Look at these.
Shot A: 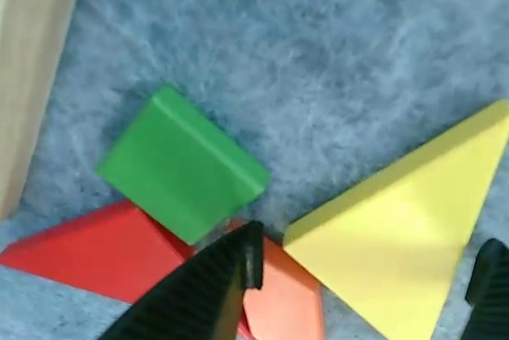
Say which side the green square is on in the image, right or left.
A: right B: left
B
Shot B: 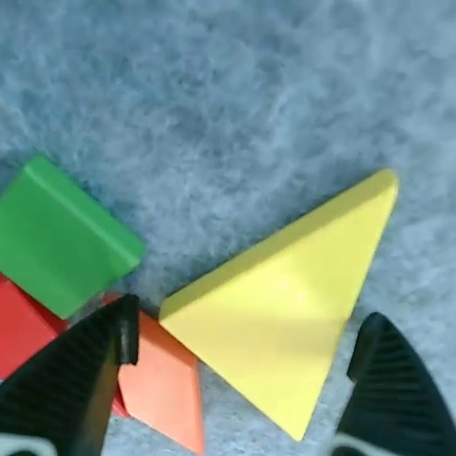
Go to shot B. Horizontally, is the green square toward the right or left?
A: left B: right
A
